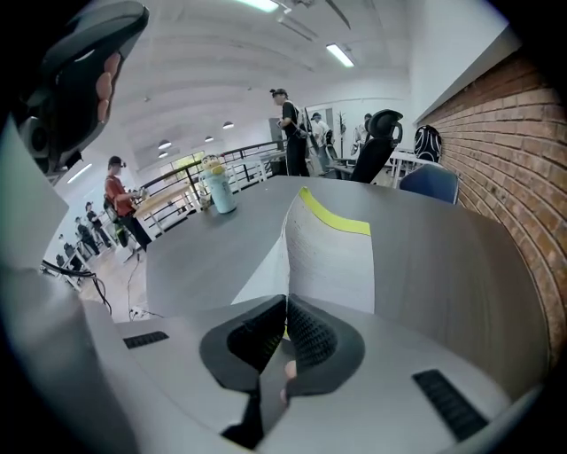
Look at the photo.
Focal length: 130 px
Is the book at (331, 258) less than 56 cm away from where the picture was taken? yep
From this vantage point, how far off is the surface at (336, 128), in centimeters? Maybe 395.3 cm.
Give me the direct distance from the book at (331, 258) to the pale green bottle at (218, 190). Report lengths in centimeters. Around 43.0 cm, point to point.
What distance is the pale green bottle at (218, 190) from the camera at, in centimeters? It's about 43.5 cm away.
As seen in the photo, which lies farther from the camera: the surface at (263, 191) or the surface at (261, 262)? The surface at (263, 191) sits farther back.
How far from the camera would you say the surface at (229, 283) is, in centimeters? 23.5 cm.
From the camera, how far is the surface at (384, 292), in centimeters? Somewhere near 17.3 cm.
